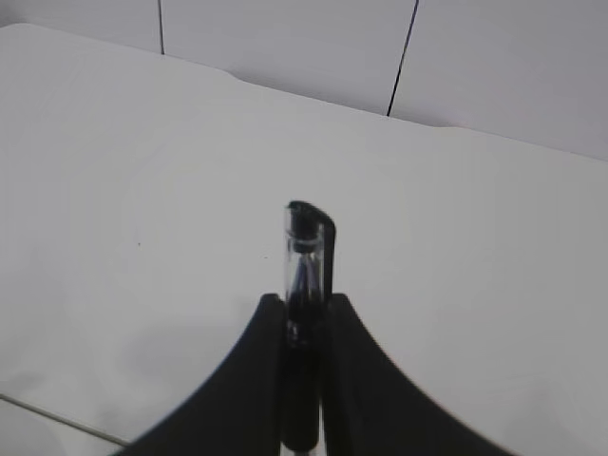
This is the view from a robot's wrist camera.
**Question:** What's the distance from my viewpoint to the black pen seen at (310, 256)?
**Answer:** Approximately 10.7 cm.

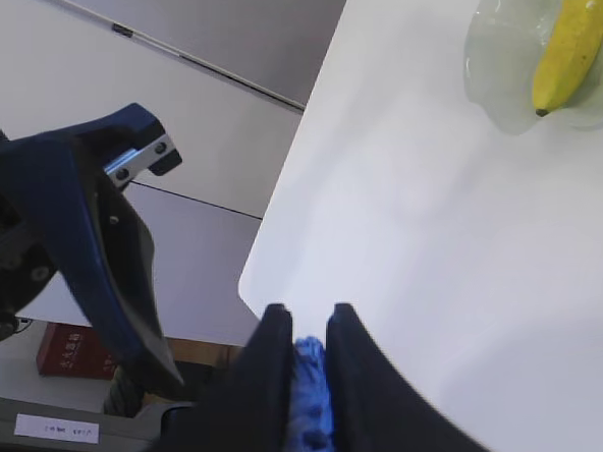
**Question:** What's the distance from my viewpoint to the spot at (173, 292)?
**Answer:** Approximately 146.4 cm.

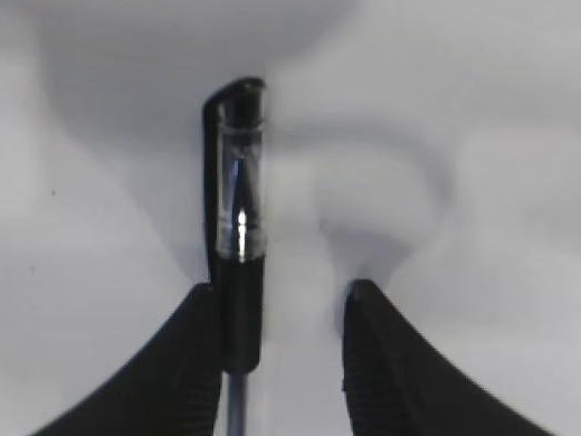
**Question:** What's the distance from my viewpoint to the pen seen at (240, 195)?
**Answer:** Approximately 10.3 cm.

